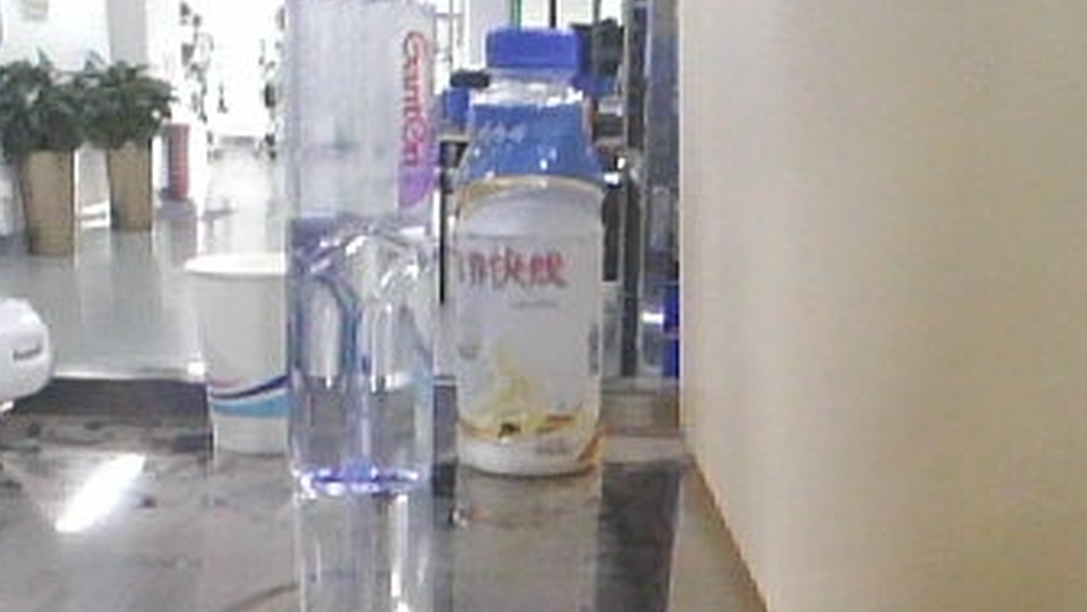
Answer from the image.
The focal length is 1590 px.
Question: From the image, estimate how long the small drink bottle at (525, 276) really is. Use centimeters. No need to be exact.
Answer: close to 18cm

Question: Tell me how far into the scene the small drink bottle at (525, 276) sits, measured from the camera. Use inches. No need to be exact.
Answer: Roughly 25in from the viewpoint.

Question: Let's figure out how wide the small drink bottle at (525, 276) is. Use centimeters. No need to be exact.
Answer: Close to 6cm.

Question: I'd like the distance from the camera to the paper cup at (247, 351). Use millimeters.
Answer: Depth: 687mm.

